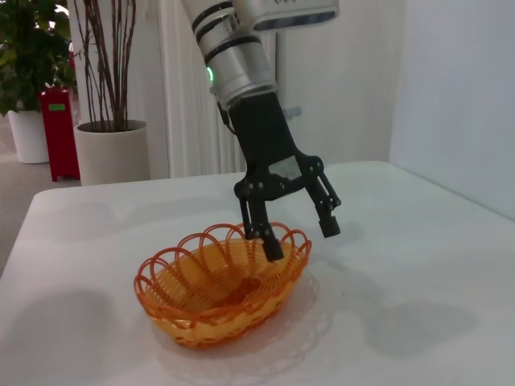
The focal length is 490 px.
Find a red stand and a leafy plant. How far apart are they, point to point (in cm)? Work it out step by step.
Red stand: at (60, 129), depth ~ 300.8 cm
Leafy plant: at (29, 72), depth ~ 298.7 cm
Gap across the image ~ 38.8 cm
Depth gap = 300.8 - 298.7 = 2.1 cm
Distance = sqrt(gap across the image**2 + depth gap**2) = sqrt(38.8**2 + 2.1**2) = 38.9 cm
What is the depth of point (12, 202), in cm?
266.6
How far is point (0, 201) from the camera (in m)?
2.686
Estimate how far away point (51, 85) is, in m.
3.037
